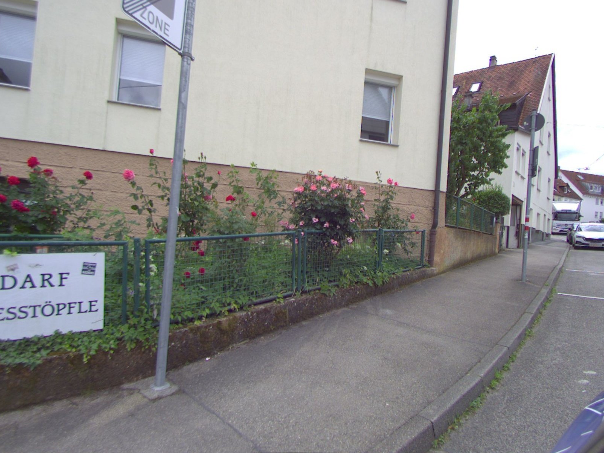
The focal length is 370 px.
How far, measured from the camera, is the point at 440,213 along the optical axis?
8311 mm

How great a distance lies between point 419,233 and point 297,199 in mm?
3558

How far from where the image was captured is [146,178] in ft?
22.3

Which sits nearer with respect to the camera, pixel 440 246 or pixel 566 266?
pixel 440 246

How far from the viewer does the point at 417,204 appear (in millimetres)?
8163

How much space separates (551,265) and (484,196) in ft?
22.7

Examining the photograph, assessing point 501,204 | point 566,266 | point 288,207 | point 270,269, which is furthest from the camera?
point 501,204

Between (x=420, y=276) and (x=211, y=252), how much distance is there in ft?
15.5

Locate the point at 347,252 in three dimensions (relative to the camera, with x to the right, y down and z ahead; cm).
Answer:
(73, 39, 593)

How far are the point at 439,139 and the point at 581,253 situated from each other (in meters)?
13.5

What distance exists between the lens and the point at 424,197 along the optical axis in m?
8.21

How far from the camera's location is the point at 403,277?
22.1 feet

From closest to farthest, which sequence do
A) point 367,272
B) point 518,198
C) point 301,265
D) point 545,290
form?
point 301,265, point 367,272, point 545,290, point 518,198

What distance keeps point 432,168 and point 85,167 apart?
687 cm

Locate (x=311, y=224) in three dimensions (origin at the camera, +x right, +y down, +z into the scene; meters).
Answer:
(0.13, -0.02, 5.27)

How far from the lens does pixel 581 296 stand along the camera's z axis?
7.52m

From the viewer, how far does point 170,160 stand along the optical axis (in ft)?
22.6

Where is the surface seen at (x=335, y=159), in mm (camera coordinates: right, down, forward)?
(679, -1332, 7696)

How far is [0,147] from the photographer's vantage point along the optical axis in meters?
6.22

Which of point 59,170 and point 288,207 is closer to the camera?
point 288,207

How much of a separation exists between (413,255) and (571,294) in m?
3.18

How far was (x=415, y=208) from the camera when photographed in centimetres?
814
